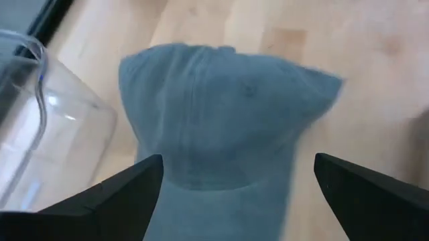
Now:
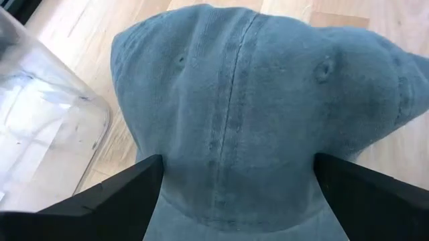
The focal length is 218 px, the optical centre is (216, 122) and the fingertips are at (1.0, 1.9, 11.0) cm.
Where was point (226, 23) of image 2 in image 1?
[190, 58]
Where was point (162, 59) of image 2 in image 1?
[151, 79]
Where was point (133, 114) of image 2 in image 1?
[133, 116]
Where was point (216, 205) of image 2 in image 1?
[187, 174]
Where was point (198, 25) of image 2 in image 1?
[174, 57]
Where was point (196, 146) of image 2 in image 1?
[171, 136]
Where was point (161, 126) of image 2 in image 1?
[151, 124]
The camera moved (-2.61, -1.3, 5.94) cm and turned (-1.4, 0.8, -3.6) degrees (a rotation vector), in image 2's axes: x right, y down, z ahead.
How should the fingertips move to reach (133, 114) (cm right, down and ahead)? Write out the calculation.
In image 1: (133, 116)
Lens distortion: small
Corrected for the turn = (133, 116) rotated by (1.4, -0.8, 3.6) degrees = (130, 105)
Shift in y = 105 - 114 = -9 px, too small to triangulate
Depth by eye ≈ 11.5 cm
Right of the camera = (x - centre x) · depth / focal length = (133 - 216) · 11.5 / 218 = -4.4 cm
Down from the camera = (y - centre y) · depth / focal length = (114 - 122) · 11.5 / 218 = -0.4 cm
Offset = (right, down, depth) - fingertips = (-4.4, -0.4, 11.5) - (1.0, 1.9, 11.0) = (-5.4, -2.3, 0.5) cm
If I closed now, would that point be between the fingertips? no
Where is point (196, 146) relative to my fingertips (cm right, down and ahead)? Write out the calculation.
In image 1: (171, 136)
Lens distortion: small
Corrected for the turn = (171, 136) rotated by (1.4, -0.8, 3.6) degrees = (167, 128)
Shift in x = 167 - 196 = -29 px
Pixels from centre = 167 - 216 = -49 px
Depth = (focal length · move right - pixels from centre · move ahead) / shift = (218 · (-2.61) - (-49) · 5.94) / (-29) = (-568.98 - (-291.06)) / (-29) = -277.92 / (-29) = 9.6 cm
Right of the camera = (x - centre x) · depth / focal length = (196 - 216) · 9.6 / 218 = -0.9 cm
Down from the camera = (y - centre y) · depth / focal length = (146 - 122) · 9.6 / 218 = 1.1 cm
Offset = (right, down, depth) - fingertips = (-0.9, 1.1, 9.6) - (1.0, 1.9, 11.0) = (-1.9, -0.8, -1.4) cm
If I closed now, would that point be between the fingertips? maybe
